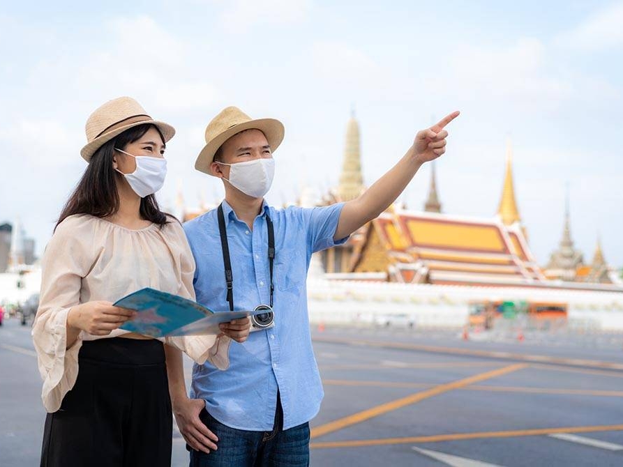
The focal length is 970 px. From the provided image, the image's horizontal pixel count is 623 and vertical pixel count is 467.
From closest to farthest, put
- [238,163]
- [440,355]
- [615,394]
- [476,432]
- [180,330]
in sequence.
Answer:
[180,330]
[238,163]
[476,432]
[615,394]
[440,355]

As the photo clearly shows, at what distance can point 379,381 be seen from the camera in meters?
13.0

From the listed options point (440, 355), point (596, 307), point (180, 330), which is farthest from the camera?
point (596, 307)

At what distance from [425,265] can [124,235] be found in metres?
53.1

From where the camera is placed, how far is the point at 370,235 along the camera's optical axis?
2397 inches

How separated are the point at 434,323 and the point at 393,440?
44.0m

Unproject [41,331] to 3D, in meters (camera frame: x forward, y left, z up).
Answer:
(2.90, 0.80, -0.29)

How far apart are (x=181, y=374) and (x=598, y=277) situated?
77438 millimetres

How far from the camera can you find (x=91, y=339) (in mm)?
2894

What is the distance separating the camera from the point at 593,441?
7.81 meters

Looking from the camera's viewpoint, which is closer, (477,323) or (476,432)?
(476,432)

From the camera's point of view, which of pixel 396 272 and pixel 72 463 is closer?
pixel 72 463

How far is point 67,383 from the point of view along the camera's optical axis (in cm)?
285

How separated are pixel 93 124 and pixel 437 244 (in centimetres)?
5521

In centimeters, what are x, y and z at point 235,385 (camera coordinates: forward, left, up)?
(320, 25, -50)

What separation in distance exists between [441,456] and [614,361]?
1381cm

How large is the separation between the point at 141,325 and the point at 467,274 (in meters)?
55.4

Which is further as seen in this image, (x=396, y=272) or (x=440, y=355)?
(x=396, y=272)

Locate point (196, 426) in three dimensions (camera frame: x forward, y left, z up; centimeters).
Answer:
(319, 38, -63)

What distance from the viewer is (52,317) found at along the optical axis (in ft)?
9.37

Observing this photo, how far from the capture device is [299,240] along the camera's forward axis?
3477 mm

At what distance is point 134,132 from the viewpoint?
10.5ft

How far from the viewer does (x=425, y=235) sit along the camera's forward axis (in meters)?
57.7
